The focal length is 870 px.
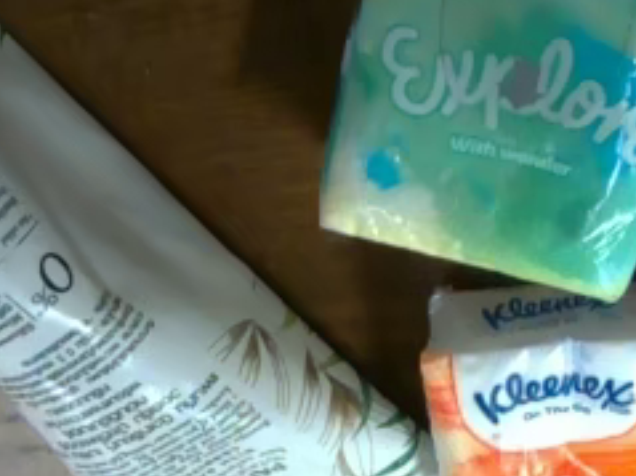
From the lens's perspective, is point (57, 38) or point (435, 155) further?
point (57, 38)

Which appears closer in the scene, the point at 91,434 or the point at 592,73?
the point at 592,73

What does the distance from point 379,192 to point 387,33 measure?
2.4 centimetres

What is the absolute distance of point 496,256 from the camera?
0.132 meters

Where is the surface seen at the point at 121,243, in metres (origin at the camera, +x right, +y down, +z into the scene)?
(-0.032, 0.001, 0.157)

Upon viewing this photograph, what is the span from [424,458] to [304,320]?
1.58 inches

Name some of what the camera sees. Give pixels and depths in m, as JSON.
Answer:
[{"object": "green tissue pack", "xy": [560, 38], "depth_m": 0.114}, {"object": "orange tissue pack", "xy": [570, 445], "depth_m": 0.158}, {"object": "white tube", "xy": [43, 240], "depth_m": 0.143}]

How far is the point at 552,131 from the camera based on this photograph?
120 mm

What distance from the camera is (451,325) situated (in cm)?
16.4

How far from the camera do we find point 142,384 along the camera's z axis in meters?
0.155

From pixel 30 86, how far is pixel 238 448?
2.97 inches

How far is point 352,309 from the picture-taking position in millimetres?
184

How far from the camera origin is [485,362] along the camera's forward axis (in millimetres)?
155

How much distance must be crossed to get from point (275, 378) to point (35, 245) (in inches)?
1.91

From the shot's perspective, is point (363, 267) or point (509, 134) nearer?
point (509, 134)

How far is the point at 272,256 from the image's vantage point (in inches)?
7.16

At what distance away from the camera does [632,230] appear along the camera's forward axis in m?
0.125

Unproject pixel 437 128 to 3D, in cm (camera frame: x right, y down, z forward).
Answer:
(1.8, -1.6, 12.5)
